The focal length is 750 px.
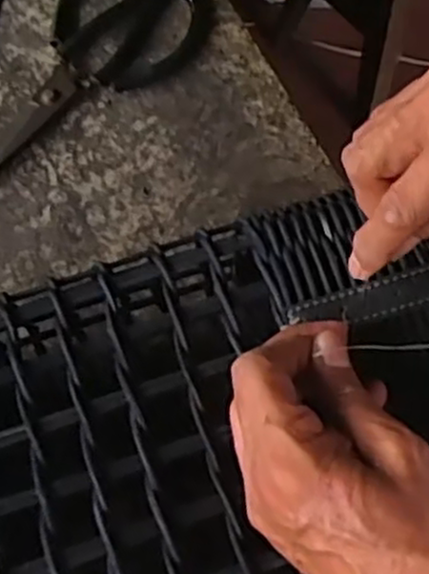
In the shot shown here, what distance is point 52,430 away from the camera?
0.337 metres

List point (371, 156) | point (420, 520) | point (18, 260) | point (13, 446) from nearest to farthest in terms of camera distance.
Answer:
1. point (420, 520)
2. point (371, 156)
3. point (13, 446)
4. point (18, 260)

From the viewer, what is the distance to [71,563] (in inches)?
12.61

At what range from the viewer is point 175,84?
53.1 centimetres

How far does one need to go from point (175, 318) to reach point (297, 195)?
0.190 meters

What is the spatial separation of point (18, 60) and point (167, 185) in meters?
0.150

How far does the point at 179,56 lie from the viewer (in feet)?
1.756

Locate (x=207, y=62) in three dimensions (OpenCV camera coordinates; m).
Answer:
(-0.005, -0.163, 0.535)

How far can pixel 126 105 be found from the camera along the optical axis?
52.4 cm

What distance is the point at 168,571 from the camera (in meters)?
0.320

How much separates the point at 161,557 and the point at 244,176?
268 mm

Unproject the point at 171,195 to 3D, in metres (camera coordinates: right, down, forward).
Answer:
(-0.029, -0.062, 0.505)

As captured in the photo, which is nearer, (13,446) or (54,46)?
(13,446)

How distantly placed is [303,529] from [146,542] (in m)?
0.083

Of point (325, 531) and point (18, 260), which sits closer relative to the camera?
point (325, 531)

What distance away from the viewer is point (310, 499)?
26.6cm

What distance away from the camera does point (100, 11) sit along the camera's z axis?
0.547 metres

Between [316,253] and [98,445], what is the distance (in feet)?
0.432

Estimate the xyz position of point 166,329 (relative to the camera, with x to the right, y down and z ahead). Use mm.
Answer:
(-22, 19, 351)

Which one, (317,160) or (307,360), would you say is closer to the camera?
(307,360)

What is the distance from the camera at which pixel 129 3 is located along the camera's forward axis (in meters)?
0.542

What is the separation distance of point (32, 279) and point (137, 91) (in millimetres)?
154

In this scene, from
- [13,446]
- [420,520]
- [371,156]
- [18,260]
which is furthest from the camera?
[18,260]
